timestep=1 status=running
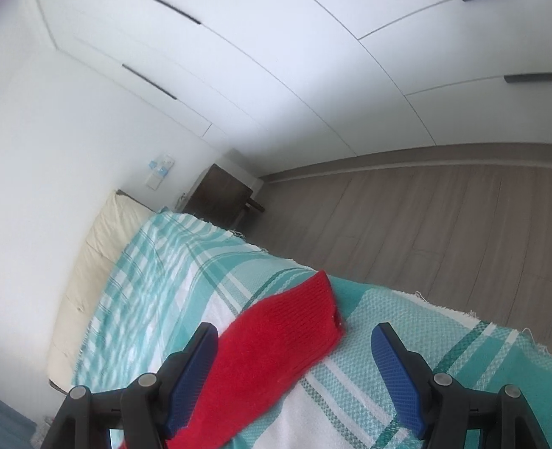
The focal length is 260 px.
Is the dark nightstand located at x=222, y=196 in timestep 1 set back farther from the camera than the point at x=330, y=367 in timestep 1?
yes

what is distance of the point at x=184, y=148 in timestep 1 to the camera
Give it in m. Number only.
1.86

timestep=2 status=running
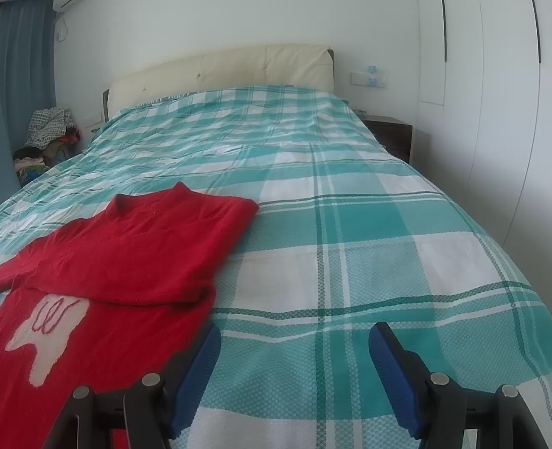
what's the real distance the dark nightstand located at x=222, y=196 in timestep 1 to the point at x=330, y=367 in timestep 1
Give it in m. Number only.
1.57

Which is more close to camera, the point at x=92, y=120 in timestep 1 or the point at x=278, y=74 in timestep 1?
point at x=278, y=74 in timestep 1

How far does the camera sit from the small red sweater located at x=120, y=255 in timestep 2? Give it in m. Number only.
0.27

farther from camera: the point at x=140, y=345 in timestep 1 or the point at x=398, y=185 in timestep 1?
point at x=398, y=185 in timestep 1

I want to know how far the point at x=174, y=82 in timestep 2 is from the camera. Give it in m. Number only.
1.48

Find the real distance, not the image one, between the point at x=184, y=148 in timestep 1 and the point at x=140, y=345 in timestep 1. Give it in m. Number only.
1.58

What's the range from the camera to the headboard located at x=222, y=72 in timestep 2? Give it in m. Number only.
1.45

